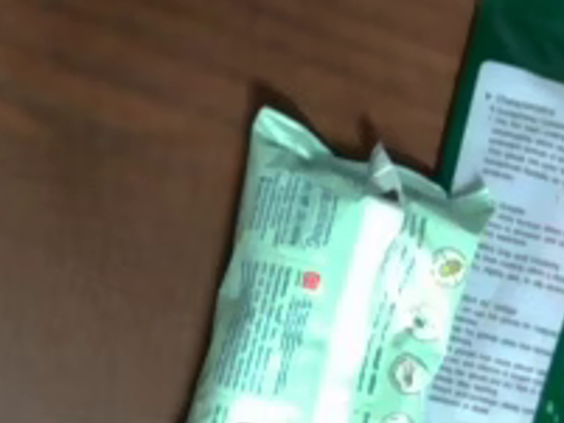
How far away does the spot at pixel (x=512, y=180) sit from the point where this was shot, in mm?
That's 318mm.
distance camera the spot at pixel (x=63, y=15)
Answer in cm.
The spot at pixel (x=63, y=15) sits about 29.0cm away.
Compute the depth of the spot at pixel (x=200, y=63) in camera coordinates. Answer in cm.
I'd say 30.2cm.
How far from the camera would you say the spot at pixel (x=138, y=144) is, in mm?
About 294mm.
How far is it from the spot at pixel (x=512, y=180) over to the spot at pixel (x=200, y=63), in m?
Estimated: 0.112m.
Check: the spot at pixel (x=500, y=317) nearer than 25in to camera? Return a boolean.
true
